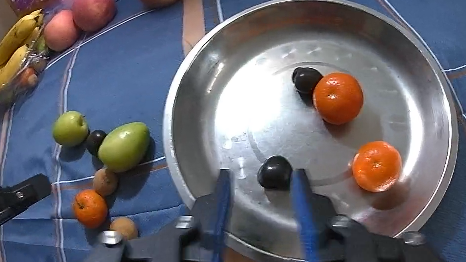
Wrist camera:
Pick the nearer of the steel plate at [233, 111] and the orange at [337, 95].
The orange.
Judging by the image, how wide do you think the orange at [337, 95] is?
Maybe 1.5 in.
